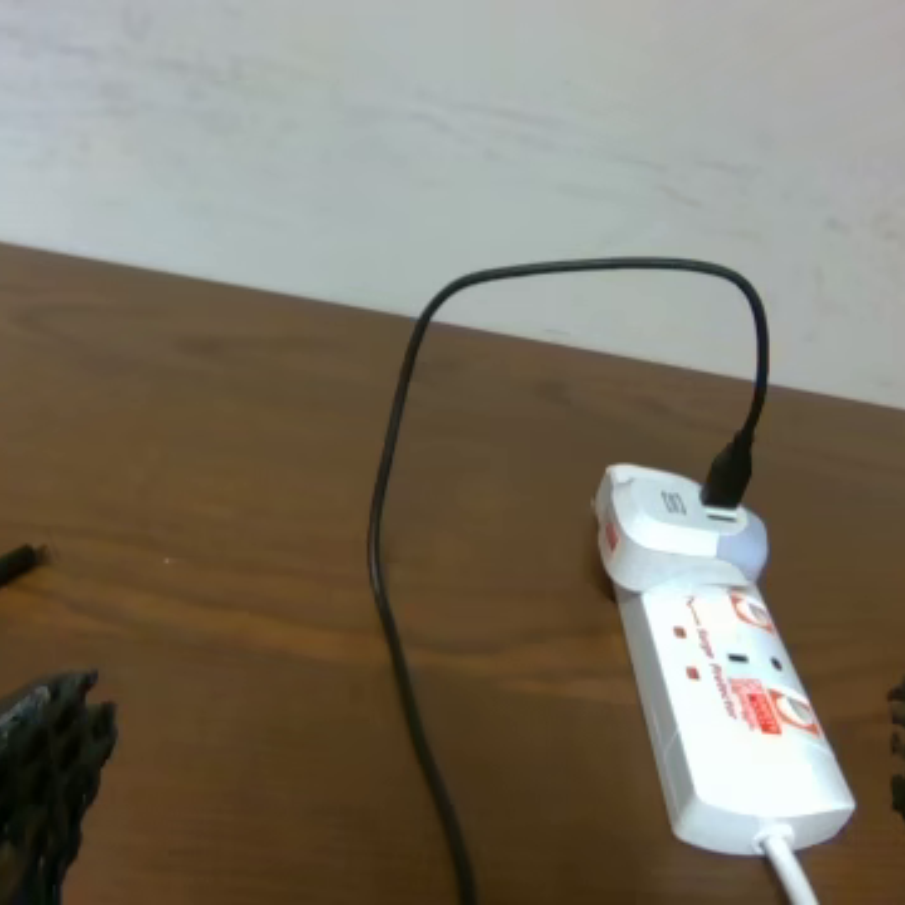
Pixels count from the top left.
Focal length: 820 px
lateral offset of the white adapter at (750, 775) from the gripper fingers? Right: 0.092 metres
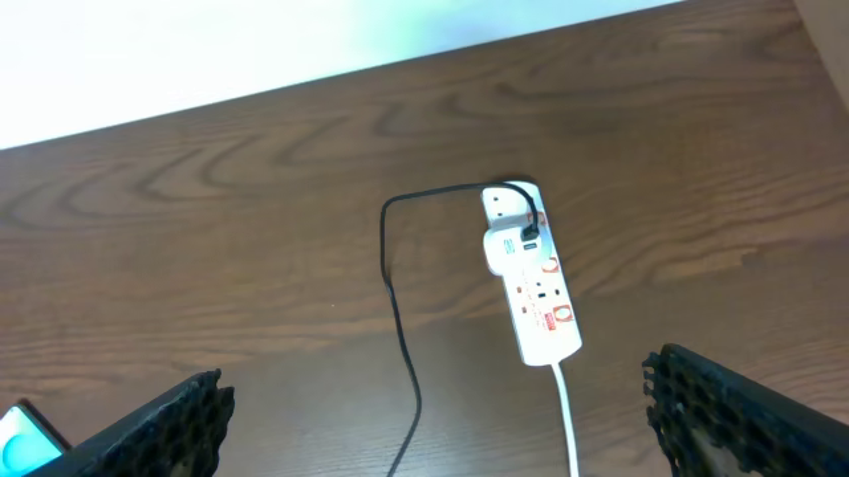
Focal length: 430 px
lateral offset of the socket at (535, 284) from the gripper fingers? Right: 0.122 metres
